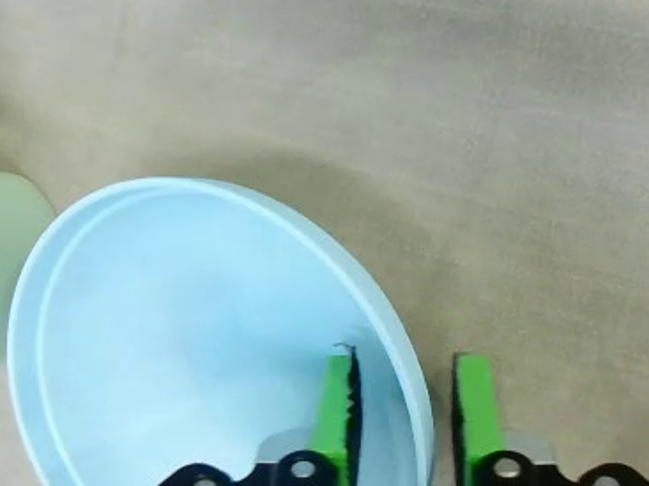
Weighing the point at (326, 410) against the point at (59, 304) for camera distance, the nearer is the point at (326, 410).
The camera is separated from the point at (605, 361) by 15 cm.
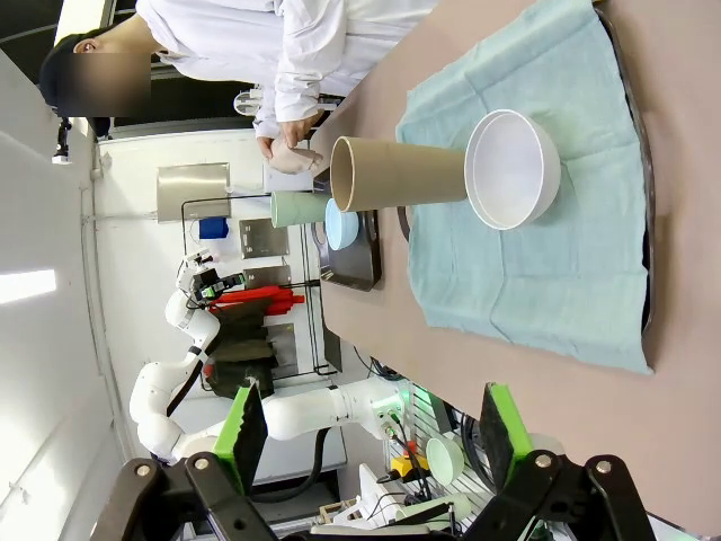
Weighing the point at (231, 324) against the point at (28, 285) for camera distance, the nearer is the point at (28, 285).
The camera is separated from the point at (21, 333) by 213 cm.
